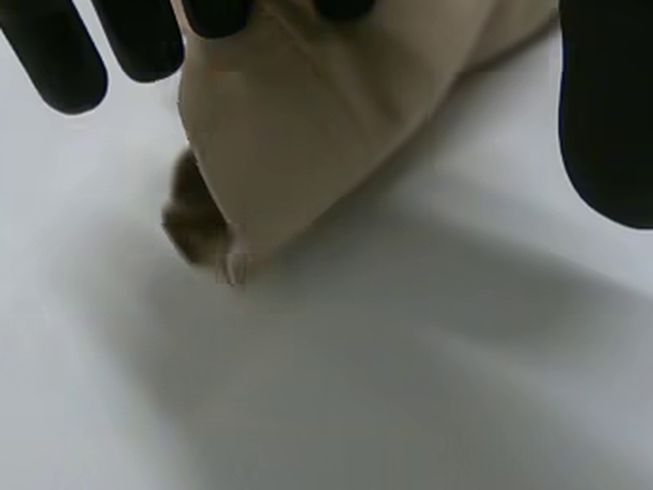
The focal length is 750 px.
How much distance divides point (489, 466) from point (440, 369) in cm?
2.4

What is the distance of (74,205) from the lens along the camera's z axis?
0.251m

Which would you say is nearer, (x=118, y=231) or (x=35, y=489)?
(x=35, y=489)

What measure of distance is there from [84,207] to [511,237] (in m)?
0.142

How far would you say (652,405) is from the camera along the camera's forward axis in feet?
0.503

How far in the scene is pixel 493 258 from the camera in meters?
0.185

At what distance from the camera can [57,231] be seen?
0.244 meters

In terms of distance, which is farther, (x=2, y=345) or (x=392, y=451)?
(x=2, y=345)

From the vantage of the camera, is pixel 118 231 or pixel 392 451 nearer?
pixel 392 451

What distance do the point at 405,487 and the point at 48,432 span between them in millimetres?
93

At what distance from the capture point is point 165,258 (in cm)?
22.0

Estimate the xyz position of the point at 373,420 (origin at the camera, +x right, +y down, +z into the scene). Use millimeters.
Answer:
(10, 38, 167)

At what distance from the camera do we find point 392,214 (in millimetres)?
202

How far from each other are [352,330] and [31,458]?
0.086 m

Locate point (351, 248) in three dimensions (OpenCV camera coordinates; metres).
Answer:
(0.006, 0.001, 0.199)

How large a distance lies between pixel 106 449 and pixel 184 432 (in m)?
0.020

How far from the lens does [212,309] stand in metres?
0.200

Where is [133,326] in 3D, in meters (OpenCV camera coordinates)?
(-0.053, 0.022, 0.205)

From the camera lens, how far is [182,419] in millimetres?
181

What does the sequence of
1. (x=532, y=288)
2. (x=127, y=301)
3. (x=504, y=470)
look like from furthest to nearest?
1. (x=127, y=301)
2. (x=532, y=288)
3. (x=504, y=470)

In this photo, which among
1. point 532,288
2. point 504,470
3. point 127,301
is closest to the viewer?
point 504,470

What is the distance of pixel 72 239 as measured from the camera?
23.8 cm
